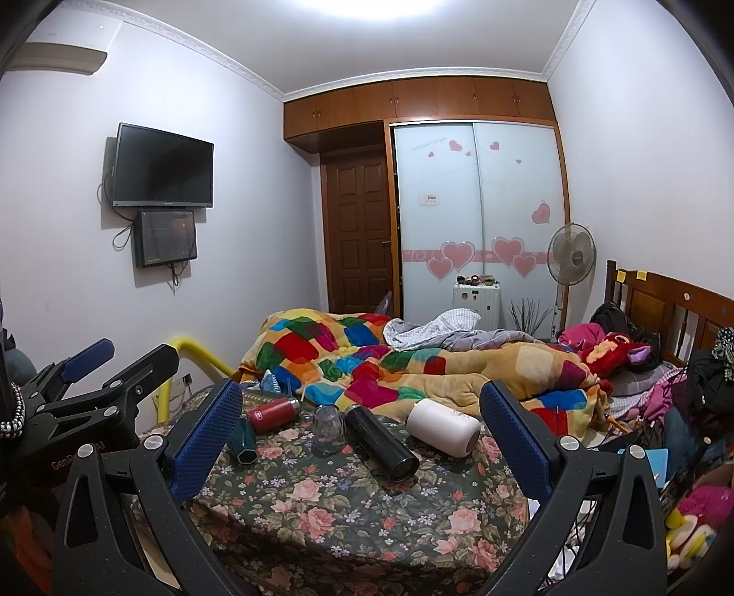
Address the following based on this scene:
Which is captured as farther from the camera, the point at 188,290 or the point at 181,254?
the point at 188,290

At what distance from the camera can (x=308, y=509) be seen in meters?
0.377

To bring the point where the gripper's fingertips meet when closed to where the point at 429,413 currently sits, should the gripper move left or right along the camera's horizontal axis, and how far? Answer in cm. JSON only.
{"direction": "right", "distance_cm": 13.4}

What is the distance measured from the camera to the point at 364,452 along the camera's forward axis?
1.690 ft

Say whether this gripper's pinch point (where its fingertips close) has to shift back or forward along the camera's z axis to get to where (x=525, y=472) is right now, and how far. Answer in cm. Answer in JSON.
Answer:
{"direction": "back", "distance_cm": 5.8}

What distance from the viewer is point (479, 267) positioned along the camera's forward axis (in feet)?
7.179

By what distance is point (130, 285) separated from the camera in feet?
3.558

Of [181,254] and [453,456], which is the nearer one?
[453,456]

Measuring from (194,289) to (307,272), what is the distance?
160.1 centimetres

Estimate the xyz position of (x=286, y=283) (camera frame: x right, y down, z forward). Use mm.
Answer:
(-679, -193, 2633)

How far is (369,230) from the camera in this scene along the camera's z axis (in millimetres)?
3014

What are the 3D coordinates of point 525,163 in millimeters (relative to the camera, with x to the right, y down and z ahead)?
(1397, -1165, 1858)

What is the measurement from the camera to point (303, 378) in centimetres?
94.6

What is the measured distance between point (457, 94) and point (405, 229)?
135.6 centimetres

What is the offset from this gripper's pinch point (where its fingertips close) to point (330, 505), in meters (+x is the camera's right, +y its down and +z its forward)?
(-0.047, 0.303, 0.257)

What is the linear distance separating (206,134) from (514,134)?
239.5 centimetres

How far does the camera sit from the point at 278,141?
232.3 centimetres

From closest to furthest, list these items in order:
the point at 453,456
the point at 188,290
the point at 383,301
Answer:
the point at 453,456
the point at 188,290
the point at 383,301

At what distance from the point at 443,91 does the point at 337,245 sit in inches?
79.15

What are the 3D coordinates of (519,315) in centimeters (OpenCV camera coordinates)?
(134.9, 10.2, 210.8)

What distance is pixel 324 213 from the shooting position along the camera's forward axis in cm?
313.3

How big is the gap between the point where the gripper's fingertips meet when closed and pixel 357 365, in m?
0.940

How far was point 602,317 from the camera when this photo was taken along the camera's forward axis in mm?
1063

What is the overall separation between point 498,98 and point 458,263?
1571 mm

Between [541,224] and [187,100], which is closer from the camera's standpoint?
[187,100]

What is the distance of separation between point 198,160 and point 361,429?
1708mm

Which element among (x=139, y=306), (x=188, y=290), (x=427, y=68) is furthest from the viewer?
(x=427, y=68)
